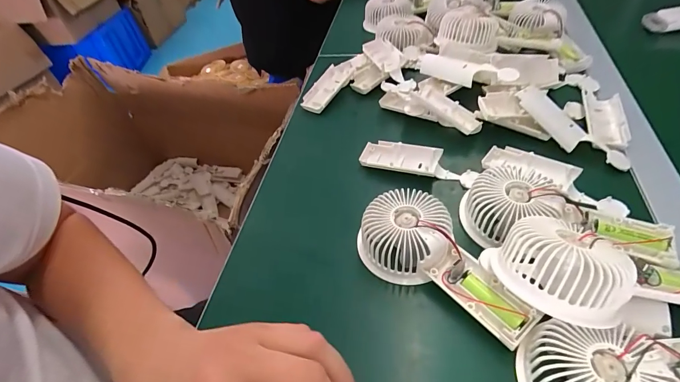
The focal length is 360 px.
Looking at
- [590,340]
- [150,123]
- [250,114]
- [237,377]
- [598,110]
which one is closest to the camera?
[237,377]

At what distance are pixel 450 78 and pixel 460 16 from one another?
0.11 m

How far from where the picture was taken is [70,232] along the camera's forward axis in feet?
1.09

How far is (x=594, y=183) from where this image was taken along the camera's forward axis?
1.195ft

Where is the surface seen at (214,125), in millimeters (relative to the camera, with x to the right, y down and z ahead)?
(-324, -169, 928)

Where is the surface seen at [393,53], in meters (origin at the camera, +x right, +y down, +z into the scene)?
(0.079, -0.200, 0.523)

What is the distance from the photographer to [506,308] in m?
0.27

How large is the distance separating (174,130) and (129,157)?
274mm

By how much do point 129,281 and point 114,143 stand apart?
1.05 m

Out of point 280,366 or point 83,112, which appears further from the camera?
point 83,112

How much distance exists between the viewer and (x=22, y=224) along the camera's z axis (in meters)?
0.27

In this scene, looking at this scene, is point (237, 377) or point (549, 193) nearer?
point (237, 377)

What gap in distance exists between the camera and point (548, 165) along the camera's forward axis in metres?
0.37

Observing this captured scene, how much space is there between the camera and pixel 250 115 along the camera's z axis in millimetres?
801

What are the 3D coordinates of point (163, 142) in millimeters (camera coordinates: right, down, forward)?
(-541, -148, 1099)

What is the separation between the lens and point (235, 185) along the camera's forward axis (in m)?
1.12

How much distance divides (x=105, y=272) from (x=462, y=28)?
51.5 cm

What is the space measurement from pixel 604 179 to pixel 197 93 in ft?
2.58

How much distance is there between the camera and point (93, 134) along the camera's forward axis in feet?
3.83

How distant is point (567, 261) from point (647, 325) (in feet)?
0.28

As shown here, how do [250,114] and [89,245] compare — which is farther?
[250,114]

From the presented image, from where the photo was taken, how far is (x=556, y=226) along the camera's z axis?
265mm

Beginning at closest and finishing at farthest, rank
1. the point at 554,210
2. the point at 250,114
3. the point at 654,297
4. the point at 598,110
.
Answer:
the point at 654,297 < the point at 554,210 < the point at 598,110 < the point at 250,114
